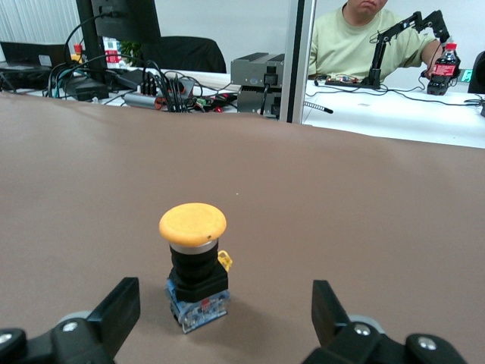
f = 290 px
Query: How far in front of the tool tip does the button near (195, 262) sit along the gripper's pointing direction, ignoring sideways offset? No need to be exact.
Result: 5 mm.
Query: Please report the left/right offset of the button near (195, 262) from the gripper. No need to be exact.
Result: 18 mm to the left.
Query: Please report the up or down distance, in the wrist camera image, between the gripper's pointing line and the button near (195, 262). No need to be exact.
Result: 18 mm up.
